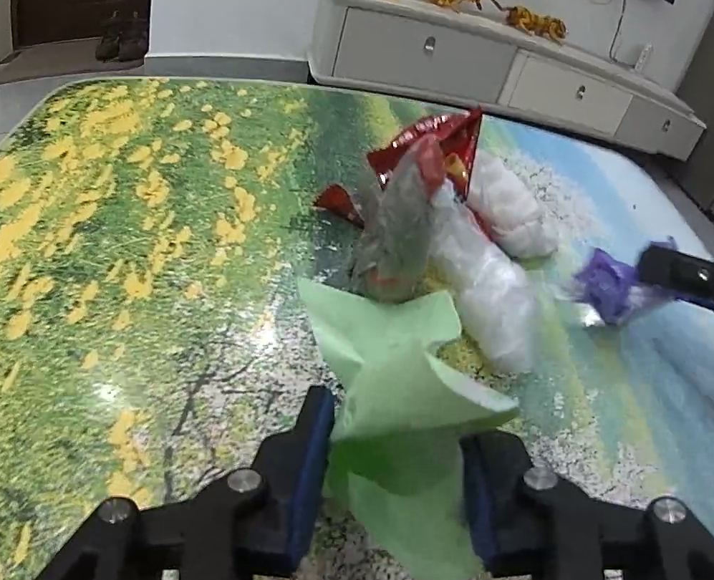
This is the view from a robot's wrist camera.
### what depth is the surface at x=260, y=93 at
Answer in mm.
It's about 319 millimeters away.

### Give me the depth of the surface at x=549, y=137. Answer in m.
0.377 meters.

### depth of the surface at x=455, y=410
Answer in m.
Roughly 0.089 meters.

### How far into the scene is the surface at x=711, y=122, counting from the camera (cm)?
It's about 149.1 centimeters away.

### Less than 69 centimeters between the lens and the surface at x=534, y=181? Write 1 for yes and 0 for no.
1

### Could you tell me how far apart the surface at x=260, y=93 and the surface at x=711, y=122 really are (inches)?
It comes to 87.4 inches.

